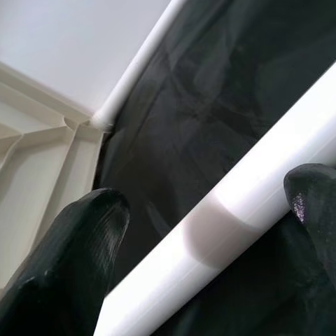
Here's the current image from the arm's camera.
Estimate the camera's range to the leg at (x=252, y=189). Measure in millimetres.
~113 mm
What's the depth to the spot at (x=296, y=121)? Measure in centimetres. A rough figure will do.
~11 cm
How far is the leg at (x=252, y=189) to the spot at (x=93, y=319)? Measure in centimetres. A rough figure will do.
~7 cm
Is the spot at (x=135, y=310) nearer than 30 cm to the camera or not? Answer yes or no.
yes
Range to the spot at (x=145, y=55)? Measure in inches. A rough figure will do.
~22 in
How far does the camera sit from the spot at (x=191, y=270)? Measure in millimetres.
~129 mm
